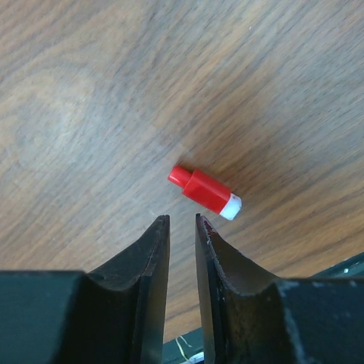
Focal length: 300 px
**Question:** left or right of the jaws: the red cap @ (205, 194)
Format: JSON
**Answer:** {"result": "right"}

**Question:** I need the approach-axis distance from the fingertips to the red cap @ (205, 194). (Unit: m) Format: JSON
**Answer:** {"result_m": 0.017}

